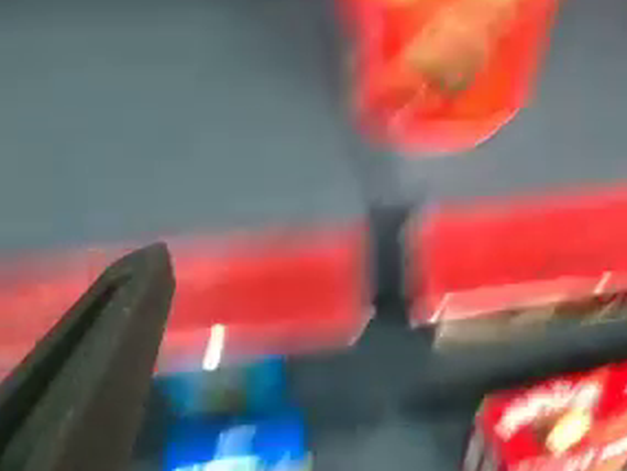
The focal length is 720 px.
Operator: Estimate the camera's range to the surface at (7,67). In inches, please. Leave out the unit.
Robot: 11.9
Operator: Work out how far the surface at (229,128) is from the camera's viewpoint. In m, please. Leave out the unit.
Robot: 0.273
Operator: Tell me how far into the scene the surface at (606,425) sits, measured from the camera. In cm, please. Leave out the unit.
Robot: 47.6
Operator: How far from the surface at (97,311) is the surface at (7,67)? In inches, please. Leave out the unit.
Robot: 9.0
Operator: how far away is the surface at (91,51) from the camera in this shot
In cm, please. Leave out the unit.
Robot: 30.6
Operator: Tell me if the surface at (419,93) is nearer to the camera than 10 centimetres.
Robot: no
